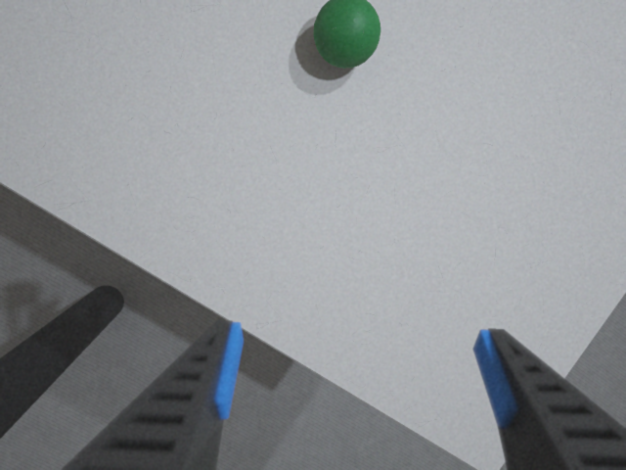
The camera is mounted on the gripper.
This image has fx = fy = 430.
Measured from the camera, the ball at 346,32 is 33.5 cm away.
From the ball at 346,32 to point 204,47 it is 12.6 cm.
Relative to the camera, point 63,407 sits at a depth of 115.8 cm.
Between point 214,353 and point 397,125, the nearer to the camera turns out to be point 214,353.
